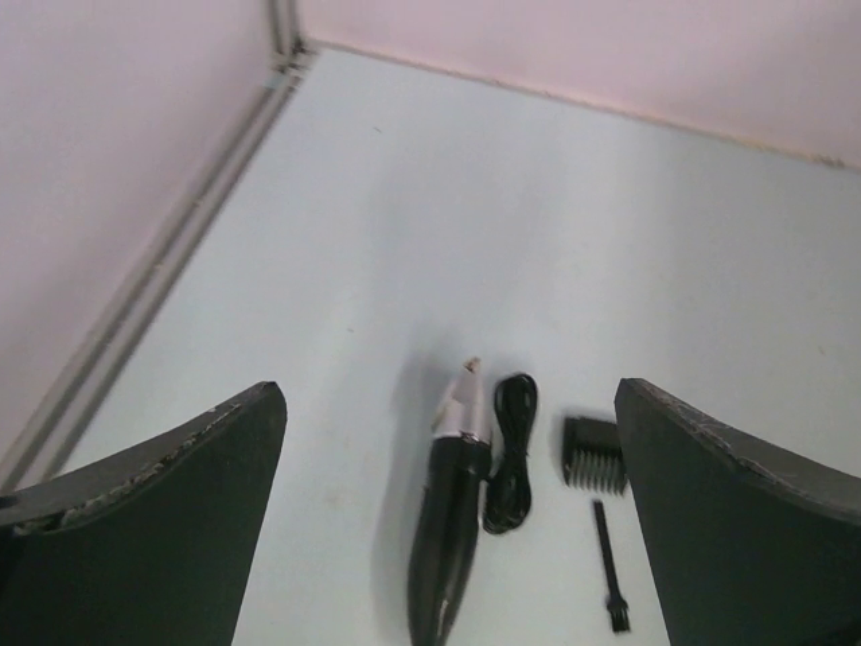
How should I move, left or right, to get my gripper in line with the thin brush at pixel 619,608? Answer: My answer: right.
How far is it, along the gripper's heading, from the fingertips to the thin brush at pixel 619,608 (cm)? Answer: Close to 1.2 centimetres.
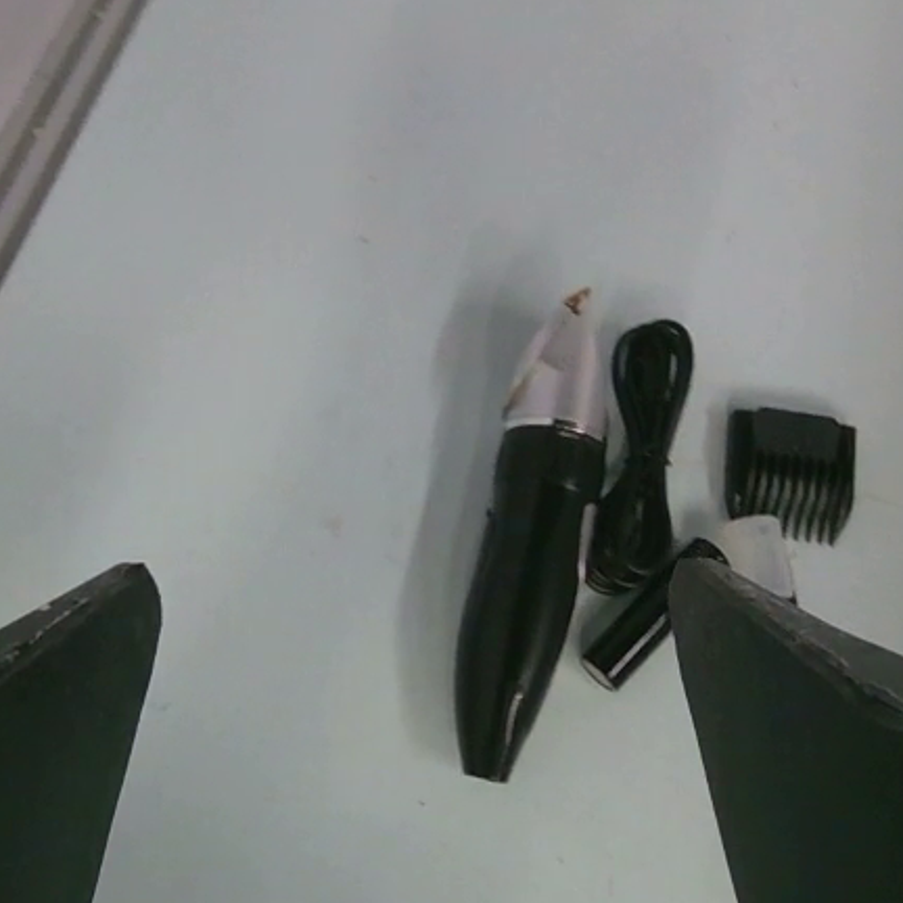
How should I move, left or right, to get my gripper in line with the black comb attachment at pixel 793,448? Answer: My answer: right.
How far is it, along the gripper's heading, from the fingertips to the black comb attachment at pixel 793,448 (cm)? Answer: Close to 14.9 centimetres.
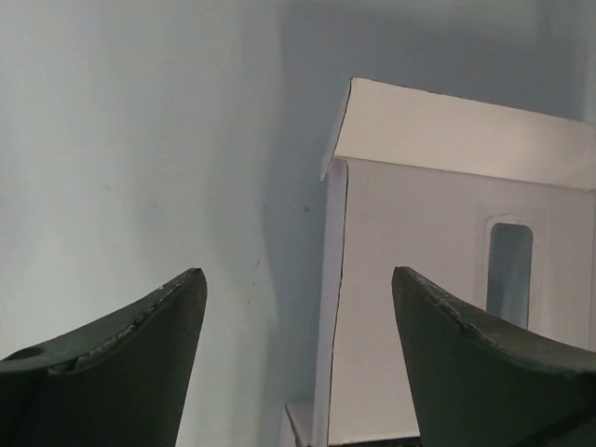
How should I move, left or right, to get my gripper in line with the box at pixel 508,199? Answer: My answer: right.
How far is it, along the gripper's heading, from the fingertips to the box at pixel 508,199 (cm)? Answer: Close to 14.5 centimetres.
